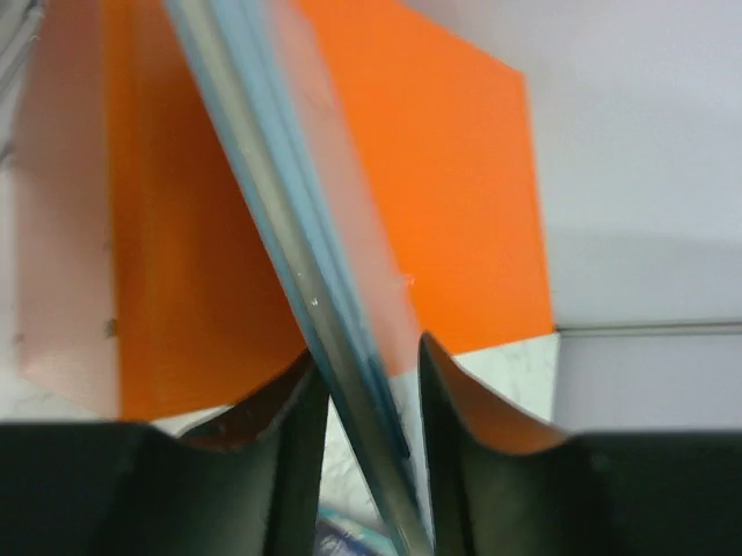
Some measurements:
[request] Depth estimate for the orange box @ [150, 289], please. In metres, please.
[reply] Roughly 0.174 m.
